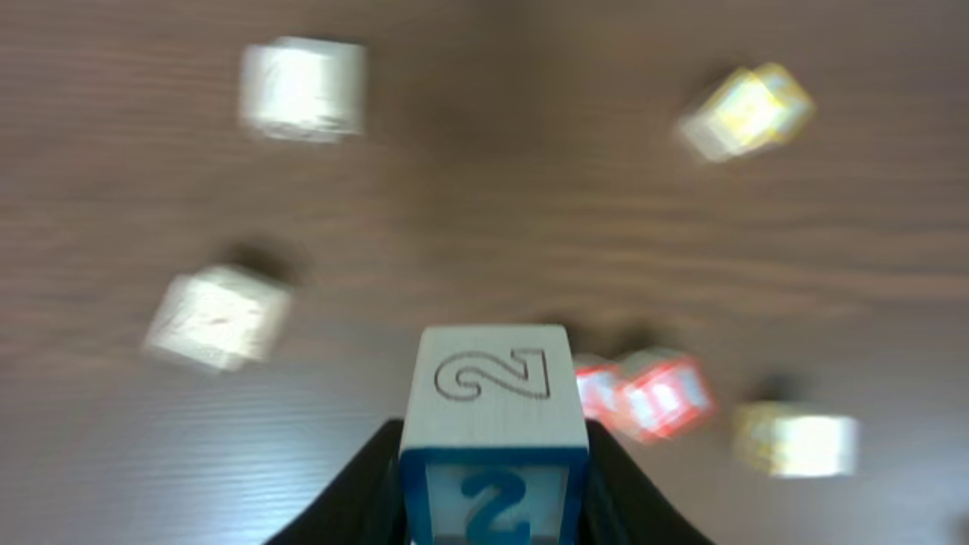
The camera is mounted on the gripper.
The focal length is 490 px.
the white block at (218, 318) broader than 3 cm Yes.
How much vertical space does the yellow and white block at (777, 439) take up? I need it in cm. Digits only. 3.1
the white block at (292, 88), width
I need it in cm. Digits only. 5.4
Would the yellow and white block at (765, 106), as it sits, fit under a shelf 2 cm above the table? No.
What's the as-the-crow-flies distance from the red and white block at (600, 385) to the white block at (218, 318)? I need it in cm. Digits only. 16.4
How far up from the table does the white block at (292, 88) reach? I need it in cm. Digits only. 3.1
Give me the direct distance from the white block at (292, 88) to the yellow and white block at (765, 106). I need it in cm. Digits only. 22.4
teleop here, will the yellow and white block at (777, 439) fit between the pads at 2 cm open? No.
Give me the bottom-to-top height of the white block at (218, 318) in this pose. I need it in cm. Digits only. 3.2
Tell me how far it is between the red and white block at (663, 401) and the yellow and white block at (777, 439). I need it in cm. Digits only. 7.2
